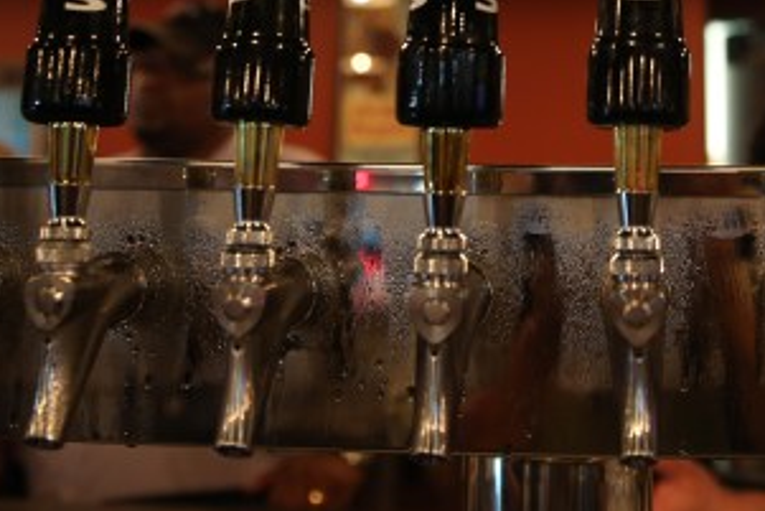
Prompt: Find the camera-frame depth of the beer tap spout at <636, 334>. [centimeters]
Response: 66.0 centimeters.

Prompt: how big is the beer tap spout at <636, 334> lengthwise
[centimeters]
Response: 10.2 centimeters.

